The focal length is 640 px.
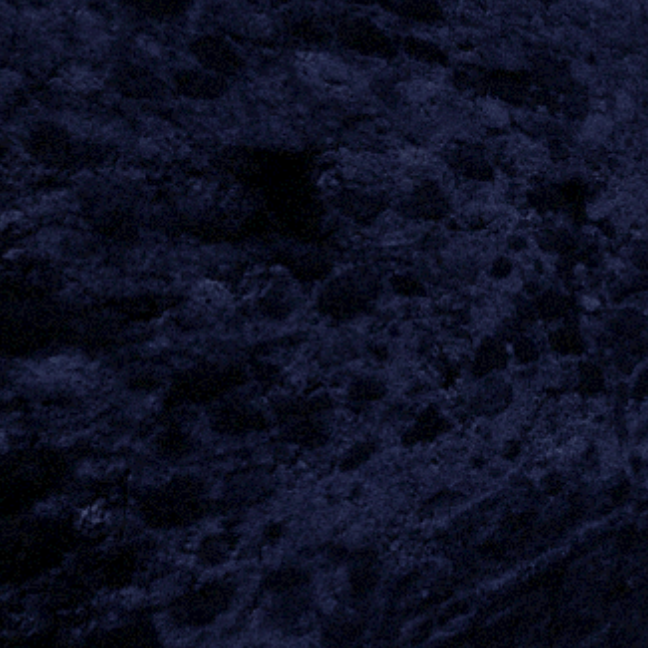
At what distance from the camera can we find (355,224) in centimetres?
217

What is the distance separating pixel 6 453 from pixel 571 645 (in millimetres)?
2046

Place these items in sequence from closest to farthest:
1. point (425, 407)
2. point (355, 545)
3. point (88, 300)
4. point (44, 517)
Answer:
point (44, 517), point (88, 300), point (355, 545), point (425, 407)

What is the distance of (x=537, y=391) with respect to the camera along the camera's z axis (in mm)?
2415

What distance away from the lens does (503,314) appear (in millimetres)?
2392

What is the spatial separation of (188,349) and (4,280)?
0.46 m

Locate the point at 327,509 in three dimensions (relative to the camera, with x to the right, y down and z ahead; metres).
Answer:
(0.03, 0.58, 1.98)

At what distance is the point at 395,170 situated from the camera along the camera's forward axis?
2.26 meters

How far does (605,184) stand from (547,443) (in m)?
1.24

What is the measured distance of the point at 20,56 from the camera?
1813 mm

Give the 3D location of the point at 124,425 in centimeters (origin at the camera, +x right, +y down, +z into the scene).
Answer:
(-50, 27, 178)

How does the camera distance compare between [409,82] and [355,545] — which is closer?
[355,545]

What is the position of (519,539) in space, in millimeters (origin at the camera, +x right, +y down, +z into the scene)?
(739, 813, 2279)

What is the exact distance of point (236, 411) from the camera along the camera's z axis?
191 centimetres

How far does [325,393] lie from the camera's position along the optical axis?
203cm

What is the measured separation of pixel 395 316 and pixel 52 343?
102cm

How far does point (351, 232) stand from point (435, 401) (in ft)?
2.14

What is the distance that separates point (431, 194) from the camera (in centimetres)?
232

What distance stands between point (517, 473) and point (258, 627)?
1.07m

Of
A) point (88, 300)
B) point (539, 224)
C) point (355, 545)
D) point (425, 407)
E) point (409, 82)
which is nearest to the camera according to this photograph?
point (88, 300)

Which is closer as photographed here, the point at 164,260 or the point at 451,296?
the point at 164,260

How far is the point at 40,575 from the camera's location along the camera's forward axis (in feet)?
5.44

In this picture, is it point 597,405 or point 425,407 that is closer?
point 425,407
